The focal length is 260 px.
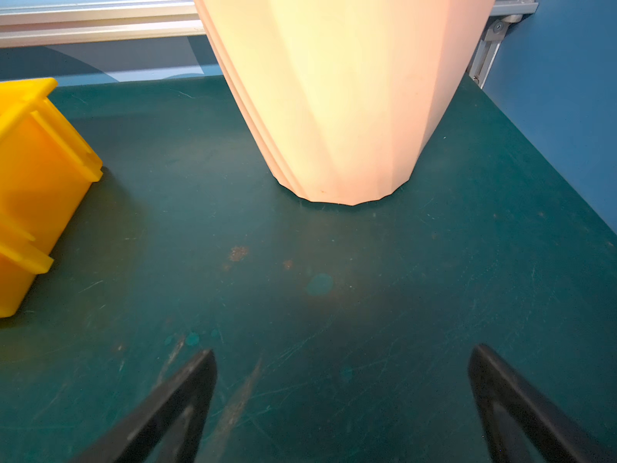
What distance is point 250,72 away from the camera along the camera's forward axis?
0.139 meters

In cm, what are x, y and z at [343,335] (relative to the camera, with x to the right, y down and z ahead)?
(2.4, 6.4, 17.1)

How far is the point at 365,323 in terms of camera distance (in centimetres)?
17.5

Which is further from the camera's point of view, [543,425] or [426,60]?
[426,60]

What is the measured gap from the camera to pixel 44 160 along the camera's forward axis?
8.64 inches

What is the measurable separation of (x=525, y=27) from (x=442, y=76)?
327 mm

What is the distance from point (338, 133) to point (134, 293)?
17.8 cm

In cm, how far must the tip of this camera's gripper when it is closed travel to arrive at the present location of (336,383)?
7.1

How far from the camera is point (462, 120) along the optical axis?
0.310 meters

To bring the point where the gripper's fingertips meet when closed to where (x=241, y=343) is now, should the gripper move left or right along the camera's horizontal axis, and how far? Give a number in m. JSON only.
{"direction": "left", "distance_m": 0.056}

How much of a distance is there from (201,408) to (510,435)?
0.329 ft

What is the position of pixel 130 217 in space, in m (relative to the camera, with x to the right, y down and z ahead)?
(-0.155, -0.012, 0.242)

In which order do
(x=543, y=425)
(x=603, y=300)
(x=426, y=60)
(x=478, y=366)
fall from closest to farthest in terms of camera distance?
(x=543, y=425) < (x=478, y=366) < (x=426, y=60) < (x=603, y=300)

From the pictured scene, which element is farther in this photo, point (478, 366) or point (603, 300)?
point (603, 300)

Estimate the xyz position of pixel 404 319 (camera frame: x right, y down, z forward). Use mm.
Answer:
(66, 56, 175)

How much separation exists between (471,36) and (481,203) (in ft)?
0.481

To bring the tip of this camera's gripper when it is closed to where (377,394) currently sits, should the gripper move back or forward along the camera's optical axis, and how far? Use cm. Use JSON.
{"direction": "forward", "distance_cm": 5.6}

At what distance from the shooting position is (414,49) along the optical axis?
120 mm

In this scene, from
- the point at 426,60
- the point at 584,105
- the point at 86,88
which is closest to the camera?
the point at 426,60

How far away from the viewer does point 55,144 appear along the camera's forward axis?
0.230 metres

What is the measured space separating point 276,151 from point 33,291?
0.650 ft

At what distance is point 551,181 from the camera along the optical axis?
242mm

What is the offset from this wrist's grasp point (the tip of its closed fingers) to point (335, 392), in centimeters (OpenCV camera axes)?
(0.3, 3.9, 5.8)

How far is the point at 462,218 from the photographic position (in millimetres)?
221

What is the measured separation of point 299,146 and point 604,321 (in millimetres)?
239

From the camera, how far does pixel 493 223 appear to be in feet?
0.710
